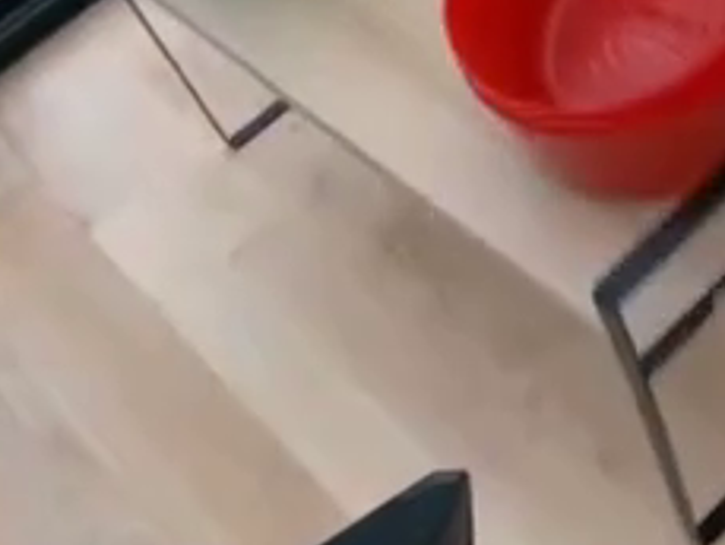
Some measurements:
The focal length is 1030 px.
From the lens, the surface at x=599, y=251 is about thirty-three centimetres away.
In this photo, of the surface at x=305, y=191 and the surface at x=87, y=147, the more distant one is the surface at x=87, y=147.
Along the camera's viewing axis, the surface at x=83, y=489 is fifty-six centimetres out.
